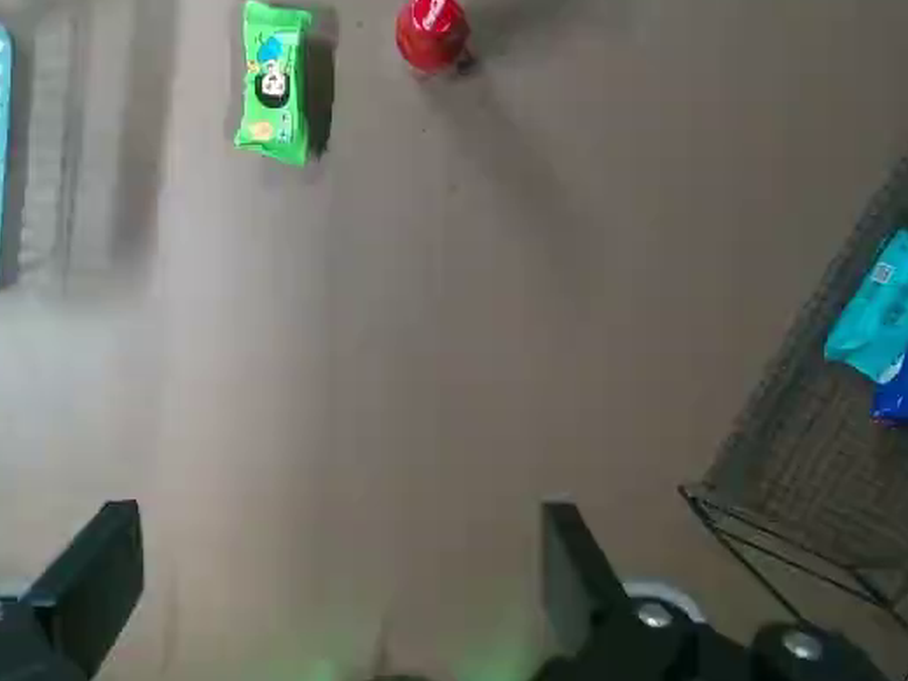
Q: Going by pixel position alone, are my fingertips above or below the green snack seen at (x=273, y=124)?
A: Below
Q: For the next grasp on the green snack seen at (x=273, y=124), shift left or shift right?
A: left
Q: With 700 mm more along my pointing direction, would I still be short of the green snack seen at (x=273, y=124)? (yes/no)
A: No
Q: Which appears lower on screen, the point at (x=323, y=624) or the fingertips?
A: The point at (x=323, y=624)
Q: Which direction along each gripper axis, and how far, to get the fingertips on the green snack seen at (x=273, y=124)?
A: Left by 83 mm, then up by 128 mm, then forward by 415 mm
